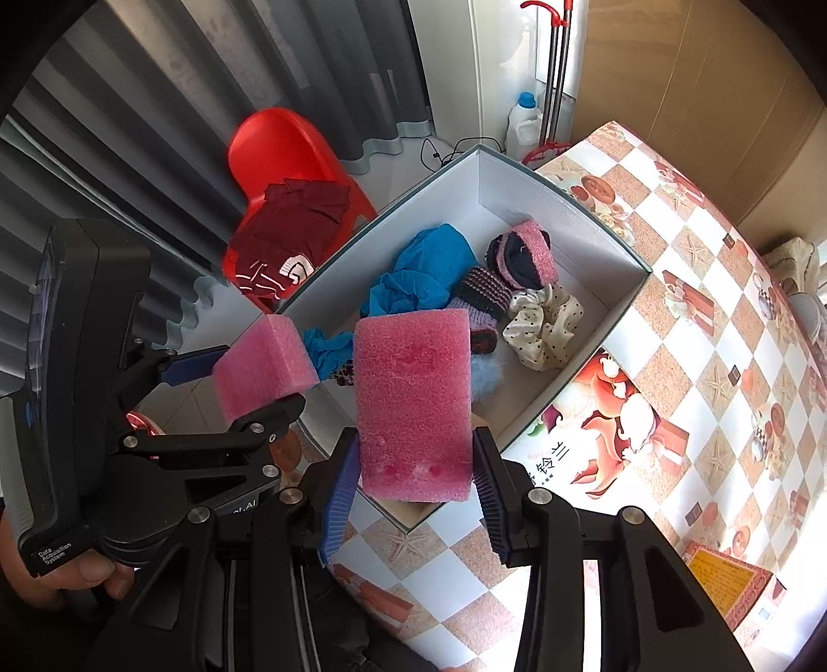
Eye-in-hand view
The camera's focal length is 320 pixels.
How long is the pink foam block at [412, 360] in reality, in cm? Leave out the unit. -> 6.9
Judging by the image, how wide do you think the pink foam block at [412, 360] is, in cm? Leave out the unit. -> 4.1
